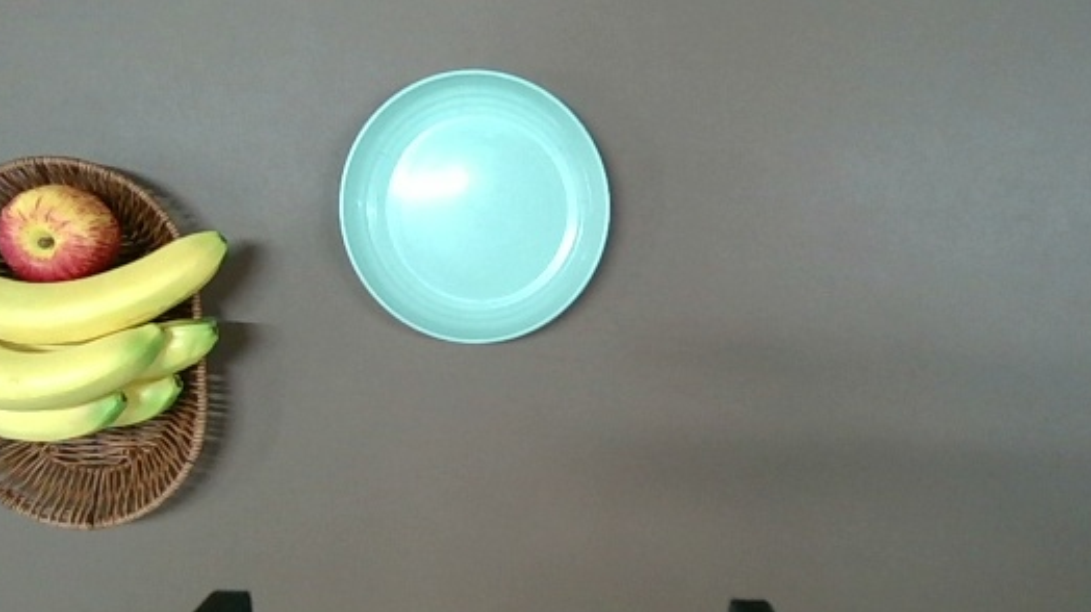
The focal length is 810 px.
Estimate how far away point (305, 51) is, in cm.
59.8
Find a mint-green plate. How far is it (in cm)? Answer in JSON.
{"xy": [473, 184], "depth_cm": 60.9}
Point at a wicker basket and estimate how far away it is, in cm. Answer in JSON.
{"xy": [115, 475], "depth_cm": 63.1}
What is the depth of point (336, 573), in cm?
65.4
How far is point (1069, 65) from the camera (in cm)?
60.2
